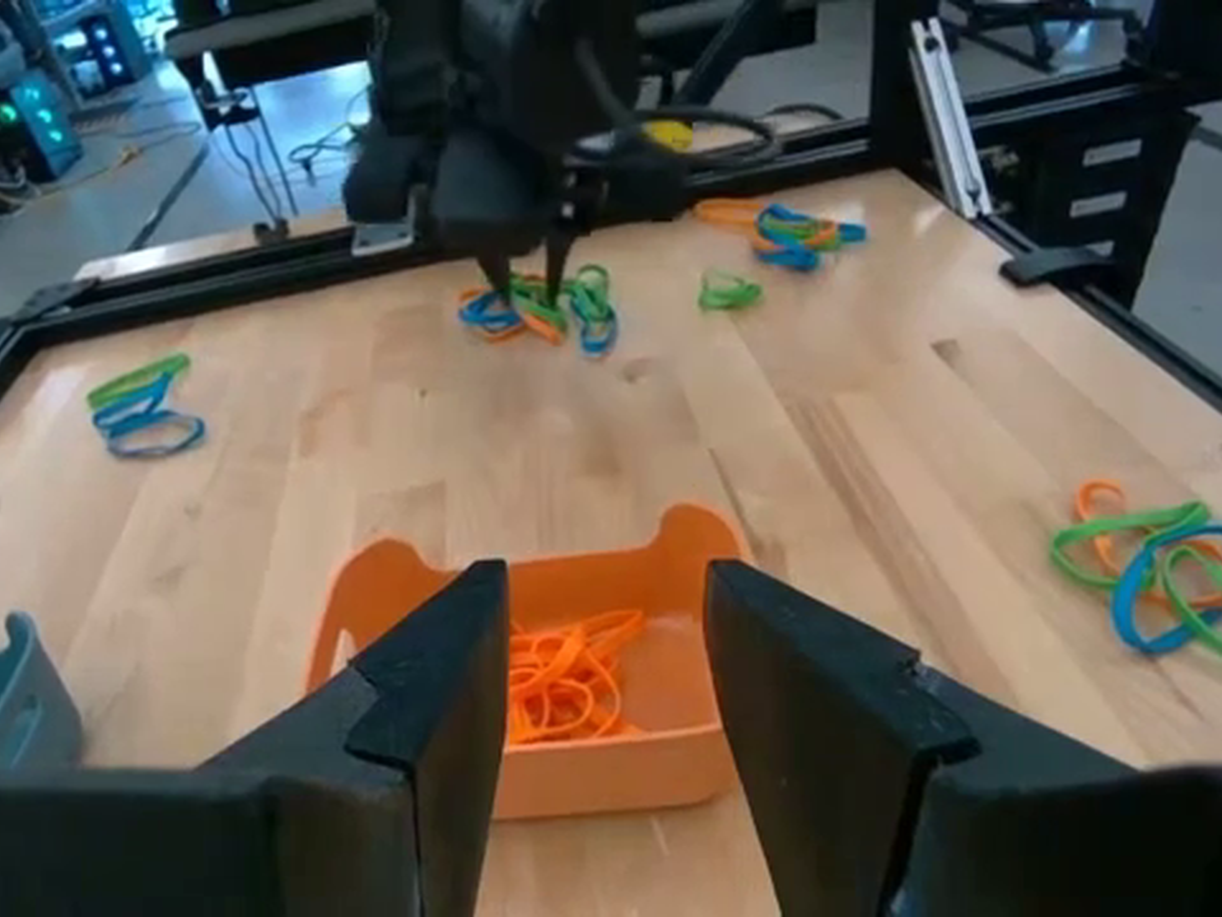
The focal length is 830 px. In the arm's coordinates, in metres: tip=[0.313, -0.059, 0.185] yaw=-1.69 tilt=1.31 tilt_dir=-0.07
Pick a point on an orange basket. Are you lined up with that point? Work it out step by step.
Orange basket: pixel (658, 767)
Going straight down, the gripper lands: below the picture
Error right in the picture ~ 0.001 m
Error up in the picture ~ 0.075 m
Picture right, in the arm's axes = (cos(yaw), sin(yaw)) = (cos(-1.69), sin(-1.69)) = (-0.119, -0.993)
Picture up, in the arm's axes = (-sin(yaw), cos(yaw)) = (0.993, -0.119)
Move = error right * picture right + error up * picture up = 0.001 * (-0.119, -0.993) + 0.075 * (0.993, -0.119) = (0.074, -0.010) m
Target = tip + move = (0.313, -0.059) + (0.074, -0.010) = (0.387, -0.069) m
Length of the move = sqrt(0.074**2 + (-0.010)**2) = 0.075 m
Lined up (within 0.02 m)? 0.075 >= 0.02, so no
